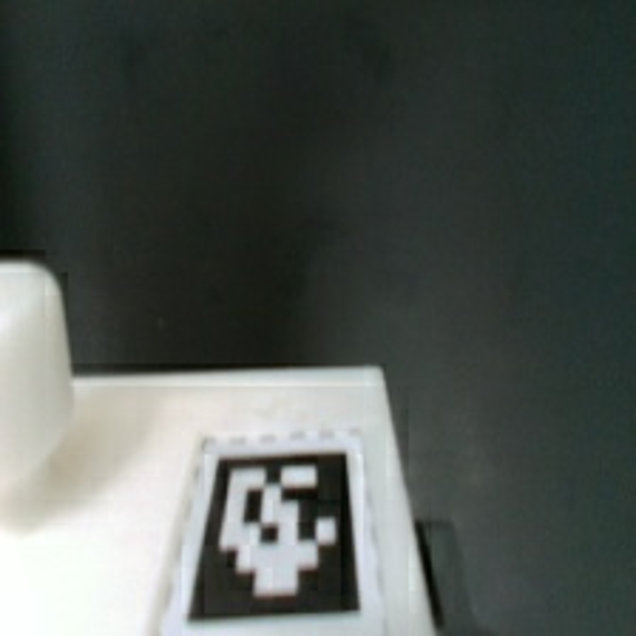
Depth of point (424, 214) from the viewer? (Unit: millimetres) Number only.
133

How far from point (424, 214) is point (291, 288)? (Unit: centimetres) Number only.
4.2

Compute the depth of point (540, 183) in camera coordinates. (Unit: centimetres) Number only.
13.2

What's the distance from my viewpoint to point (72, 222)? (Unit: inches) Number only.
5.1

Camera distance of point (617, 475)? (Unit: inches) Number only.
5.9

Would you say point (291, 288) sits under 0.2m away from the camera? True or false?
True.

